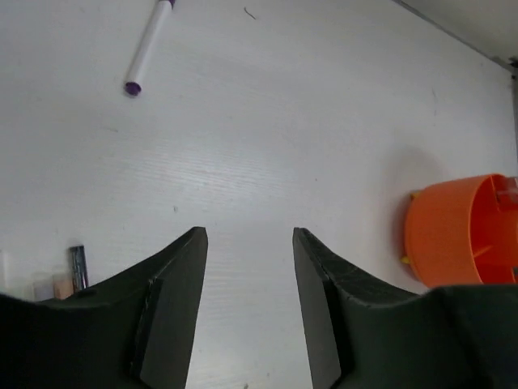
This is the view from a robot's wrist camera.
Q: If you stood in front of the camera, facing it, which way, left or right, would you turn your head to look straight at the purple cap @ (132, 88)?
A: right
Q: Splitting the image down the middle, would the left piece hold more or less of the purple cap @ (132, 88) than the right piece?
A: more
